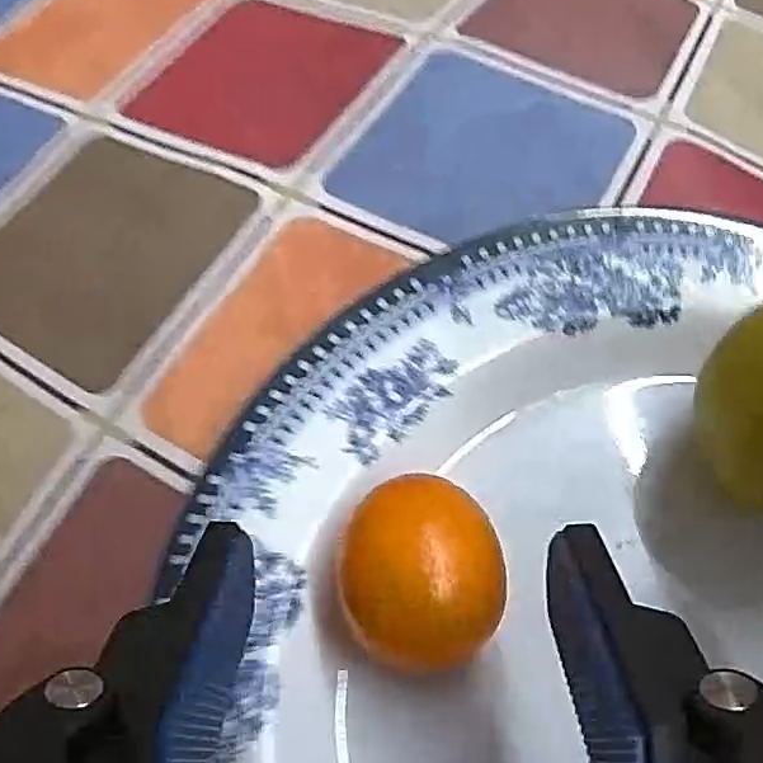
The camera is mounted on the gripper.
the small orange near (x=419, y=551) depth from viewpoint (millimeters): 127
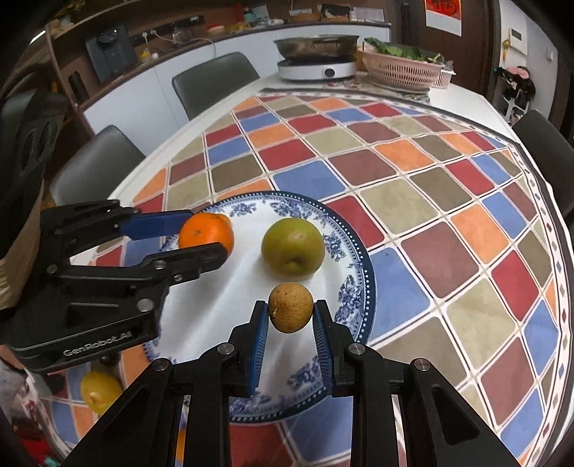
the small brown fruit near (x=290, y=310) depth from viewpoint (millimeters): 109
